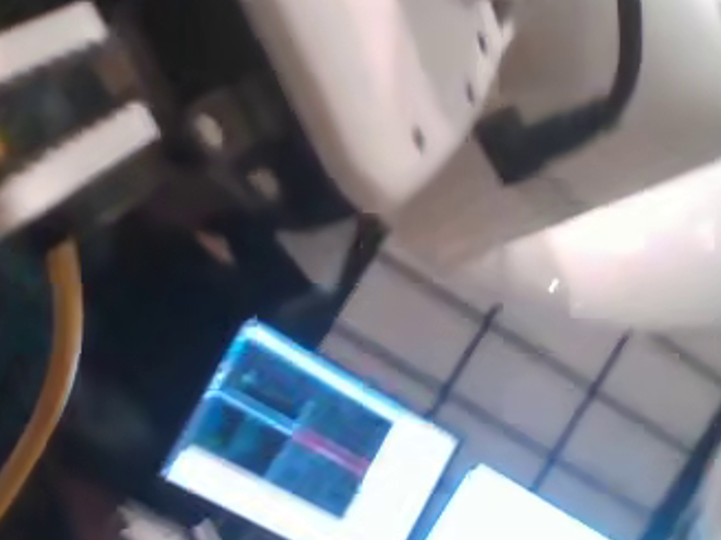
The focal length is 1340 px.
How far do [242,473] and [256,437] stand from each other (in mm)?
66

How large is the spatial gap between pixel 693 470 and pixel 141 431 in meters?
1.084

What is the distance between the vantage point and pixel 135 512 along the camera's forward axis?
239.2cm

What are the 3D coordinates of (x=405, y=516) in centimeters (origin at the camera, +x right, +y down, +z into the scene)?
(8.0, 44.1, 240.6)

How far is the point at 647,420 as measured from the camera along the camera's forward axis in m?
2.616

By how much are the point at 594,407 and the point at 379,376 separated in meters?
0.423

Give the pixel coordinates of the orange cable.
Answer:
[31, 448]

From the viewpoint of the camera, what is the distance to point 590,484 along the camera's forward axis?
2606mm

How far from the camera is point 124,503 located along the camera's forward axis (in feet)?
8.060

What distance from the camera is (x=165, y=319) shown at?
2.766m

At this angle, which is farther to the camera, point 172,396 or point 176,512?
point 172,396

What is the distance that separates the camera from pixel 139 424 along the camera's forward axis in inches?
106.01

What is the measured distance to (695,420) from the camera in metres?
2.632

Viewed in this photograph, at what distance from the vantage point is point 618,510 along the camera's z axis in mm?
2620

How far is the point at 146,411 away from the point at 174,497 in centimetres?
31.1

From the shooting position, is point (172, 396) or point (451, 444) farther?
point (172, 396)

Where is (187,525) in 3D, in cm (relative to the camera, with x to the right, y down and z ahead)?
(-31.1, 46.2, 241.2)
